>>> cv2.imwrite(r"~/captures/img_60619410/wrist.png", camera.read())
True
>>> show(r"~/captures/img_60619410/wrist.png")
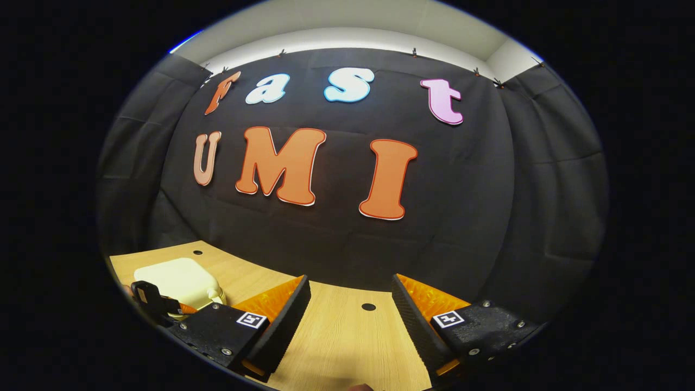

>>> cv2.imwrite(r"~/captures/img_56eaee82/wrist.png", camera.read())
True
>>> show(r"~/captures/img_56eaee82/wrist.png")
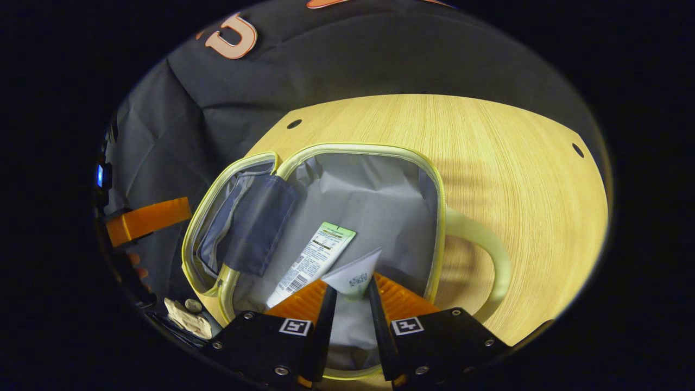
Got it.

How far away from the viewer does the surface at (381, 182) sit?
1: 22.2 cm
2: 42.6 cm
1
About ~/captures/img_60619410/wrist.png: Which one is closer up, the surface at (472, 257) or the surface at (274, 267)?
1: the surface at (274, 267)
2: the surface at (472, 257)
2
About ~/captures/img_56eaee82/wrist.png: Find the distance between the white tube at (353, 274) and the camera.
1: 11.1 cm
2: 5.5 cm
1
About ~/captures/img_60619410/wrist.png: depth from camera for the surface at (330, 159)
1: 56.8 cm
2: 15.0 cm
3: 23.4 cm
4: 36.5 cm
1
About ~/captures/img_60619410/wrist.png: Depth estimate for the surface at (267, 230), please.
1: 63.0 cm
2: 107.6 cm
1
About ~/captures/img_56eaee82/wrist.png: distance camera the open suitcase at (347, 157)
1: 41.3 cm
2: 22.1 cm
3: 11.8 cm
2
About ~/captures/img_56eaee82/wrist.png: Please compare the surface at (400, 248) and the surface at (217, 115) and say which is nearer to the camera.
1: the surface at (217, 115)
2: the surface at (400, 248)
2
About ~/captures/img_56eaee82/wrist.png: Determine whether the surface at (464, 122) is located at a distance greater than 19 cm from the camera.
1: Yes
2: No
1
